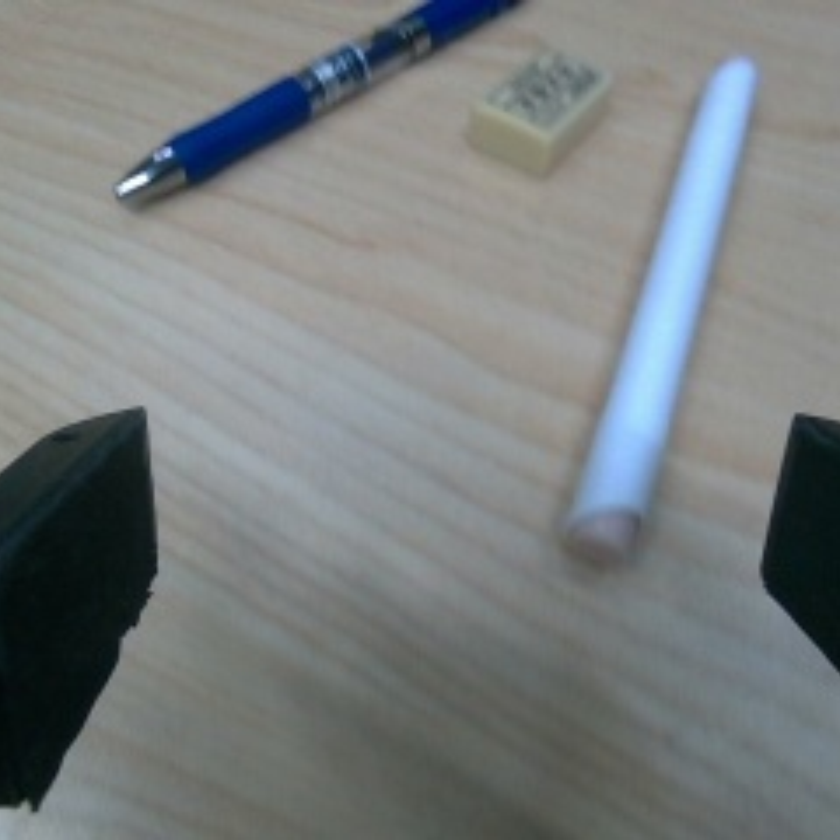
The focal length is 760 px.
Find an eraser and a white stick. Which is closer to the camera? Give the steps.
Eraser: at (540, 110), depth ≈ 18.2 cm
White stick: at (617, 477), depth ≈ 13.3 cm
Compare the depths: 13.3 < 18.2
Closer to the camera: white stick
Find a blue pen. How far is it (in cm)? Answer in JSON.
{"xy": [159, 183], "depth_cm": 17.9}
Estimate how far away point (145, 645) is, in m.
0.128
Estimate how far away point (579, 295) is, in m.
0.168
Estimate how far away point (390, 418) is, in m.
0.152
